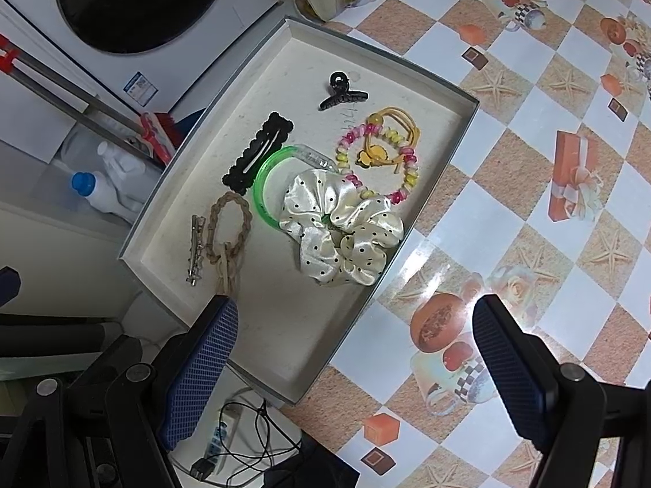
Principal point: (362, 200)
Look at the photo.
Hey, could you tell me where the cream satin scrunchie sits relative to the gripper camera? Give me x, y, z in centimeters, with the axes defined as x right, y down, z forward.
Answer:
[-0.9, 2.0, 27.3]
